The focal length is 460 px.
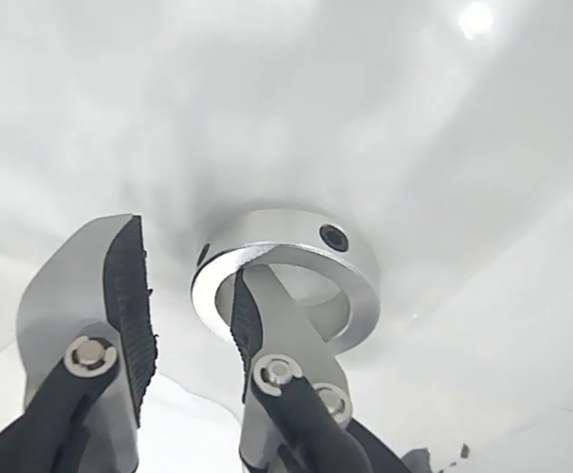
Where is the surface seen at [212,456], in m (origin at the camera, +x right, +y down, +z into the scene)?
(-0.038, 0.118, 0.234)

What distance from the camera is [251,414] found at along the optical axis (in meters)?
0.088

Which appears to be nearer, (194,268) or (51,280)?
(51,280)

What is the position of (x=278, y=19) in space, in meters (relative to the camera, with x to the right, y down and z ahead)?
(-0.002, -0.040, 0.088)

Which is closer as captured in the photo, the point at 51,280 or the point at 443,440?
the point at 51,280

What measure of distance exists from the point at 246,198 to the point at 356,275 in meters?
0.034

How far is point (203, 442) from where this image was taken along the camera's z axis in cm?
22.2

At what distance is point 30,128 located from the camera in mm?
102

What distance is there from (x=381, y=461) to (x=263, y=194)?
2.52 inches

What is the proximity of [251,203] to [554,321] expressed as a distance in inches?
3.00

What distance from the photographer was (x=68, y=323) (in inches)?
3.41

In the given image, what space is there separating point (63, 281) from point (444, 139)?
0.288ft

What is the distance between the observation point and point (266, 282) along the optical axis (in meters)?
0.118

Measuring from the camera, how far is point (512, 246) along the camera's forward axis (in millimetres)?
125

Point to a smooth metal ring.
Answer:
(303, 236)

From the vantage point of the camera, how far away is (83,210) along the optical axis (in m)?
0.120

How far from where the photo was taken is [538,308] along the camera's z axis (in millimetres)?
124

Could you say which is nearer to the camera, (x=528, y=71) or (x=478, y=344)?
(x=528, y=71)
